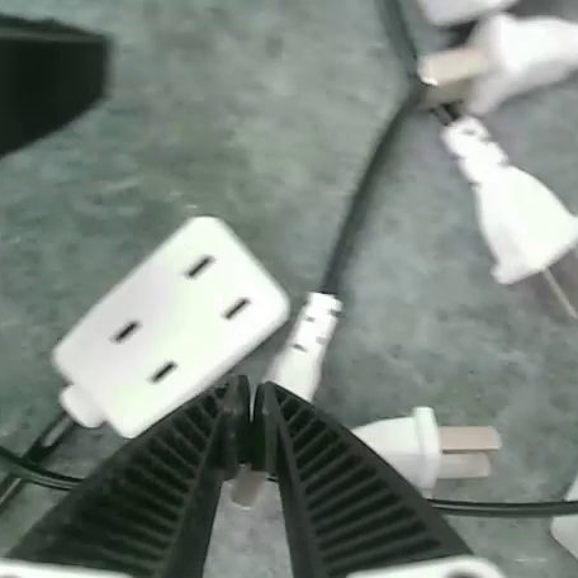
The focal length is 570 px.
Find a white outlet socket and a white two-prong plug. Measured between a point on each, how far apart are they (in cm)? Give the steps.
White outlet socket: pixel (173, 322), depth ≈ 13.6 cm
White two-prong plug: pixel (301, 344), depth ≈ 15.0 cm
Offset across the image ≈ 3.1 cm
Depth offset = 15.0 - 13.6 = 1.4 cm
Total distance = √(offset across the image² + depth offset²) = √(3.1² + 1.4²) = 3.4 cm
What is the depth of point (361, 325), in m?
0.153
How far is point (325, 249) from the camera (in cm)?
15.0
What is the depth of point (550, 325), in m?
0.154
